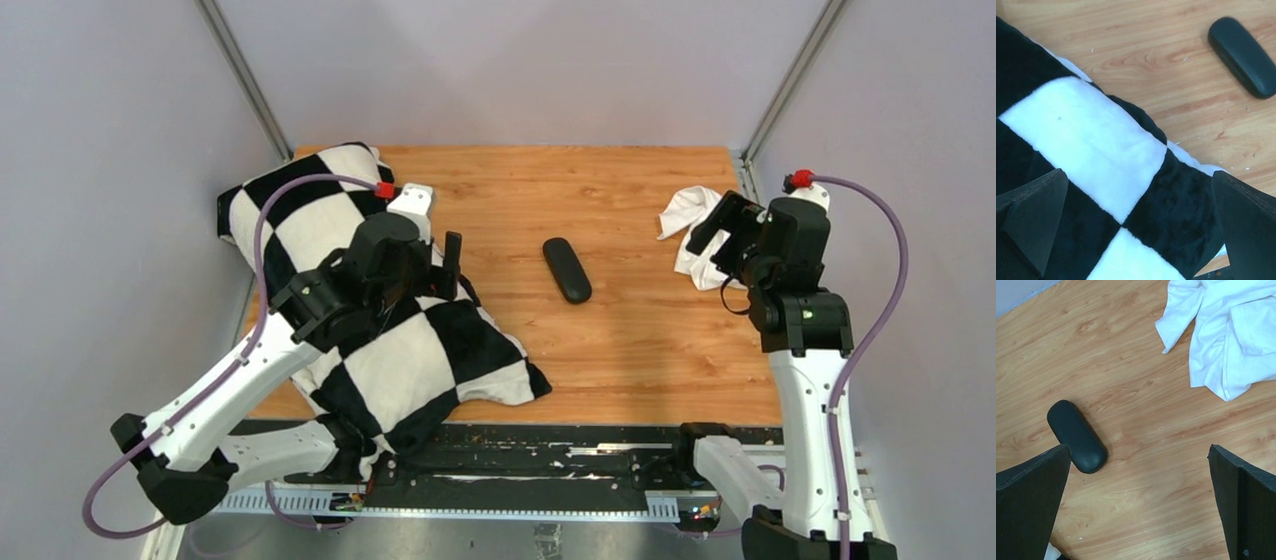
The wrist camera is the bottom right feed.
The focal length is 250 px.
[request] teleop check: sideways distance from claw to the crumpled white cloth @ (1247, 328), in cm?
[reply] right: 15.5
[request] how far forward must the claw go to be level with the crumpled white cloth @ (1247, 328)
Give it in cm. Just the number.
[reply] 26.4
